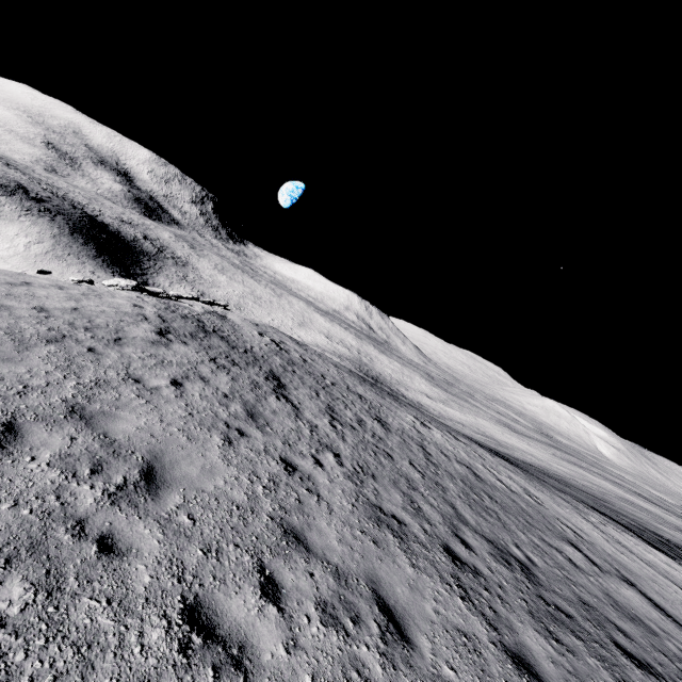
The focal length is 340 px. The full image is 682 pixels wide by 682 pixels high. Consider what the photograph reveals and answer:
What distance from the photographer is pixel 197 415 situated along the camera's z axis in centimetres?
775

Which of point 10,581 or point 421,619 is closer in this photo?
point 10,581

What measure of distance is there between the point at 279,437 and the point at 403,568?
4.08 m

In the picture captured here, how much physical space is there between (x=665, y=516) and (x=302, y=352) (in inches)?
2272

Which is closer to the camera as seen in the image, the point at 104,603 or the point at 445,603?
the point at 104,603

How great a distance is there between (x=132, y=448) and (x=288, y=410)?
5591mm

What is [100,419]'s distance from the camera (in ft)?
19.5

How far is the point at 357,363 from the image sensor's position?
79.4 meters

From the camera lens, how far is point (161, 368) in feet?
30.2

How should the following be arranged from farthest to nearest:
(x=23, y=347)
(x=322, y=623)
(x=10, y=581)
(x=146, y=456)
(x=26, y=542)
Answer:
(x=23, y=347) → (x=146, y=456) → (x=322, y=623) → (x=26, y=542) → (x=10, y=581)

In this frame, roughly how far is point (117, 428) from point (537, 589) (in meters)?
9.70

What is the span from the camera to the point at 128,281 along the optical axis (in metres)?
18.3

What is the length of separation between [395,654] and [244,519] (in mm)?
2726

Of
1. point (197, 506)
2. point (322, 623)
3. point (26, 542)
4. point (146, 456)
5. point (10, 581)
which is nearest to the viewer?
point (10, 581)

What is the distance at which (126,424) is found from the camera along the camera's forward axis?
614 centimetres

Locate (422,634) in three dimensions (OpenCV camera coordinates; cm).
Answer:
(119, 427, 496)

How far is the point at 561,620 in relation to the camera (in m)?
7.20

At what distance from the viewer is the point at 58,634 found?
294 centimetres

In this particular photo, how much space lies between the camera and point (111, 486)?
4.69 meters

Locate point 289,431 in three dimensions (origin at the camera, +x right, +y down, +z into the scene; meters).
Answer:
(-1.43, 2.50, 9.45)

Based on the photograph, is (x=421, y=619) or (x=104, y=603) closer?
(x=104, y=603)

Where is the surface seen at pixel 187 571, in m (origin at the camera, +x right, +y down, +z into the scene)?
(-1.83, 2.75, 4.06)

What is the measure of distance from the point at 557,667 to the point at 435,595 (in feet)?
7.52
